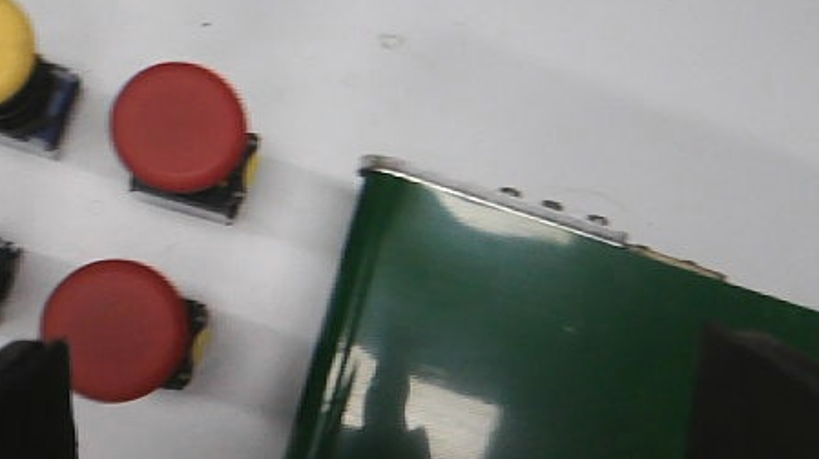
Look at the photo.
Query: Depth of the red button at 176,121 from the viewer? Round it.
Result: 25cm.
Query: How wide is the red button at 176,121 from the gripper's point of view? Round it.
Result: 4cm.
